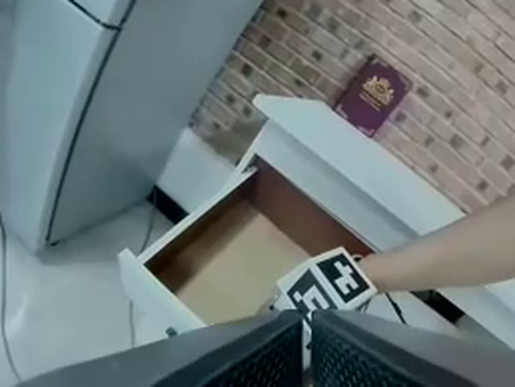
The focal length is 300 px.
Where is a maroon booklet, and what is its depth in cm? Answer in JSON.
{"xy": [376, 92], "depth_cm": 89.9}
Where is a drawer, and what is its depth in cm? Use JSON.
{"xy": [216, 266], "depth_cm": 49.0}
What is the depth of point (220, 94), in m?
1.061
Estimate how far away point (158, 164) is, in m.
1.061
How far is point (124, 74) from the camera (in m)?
0.596
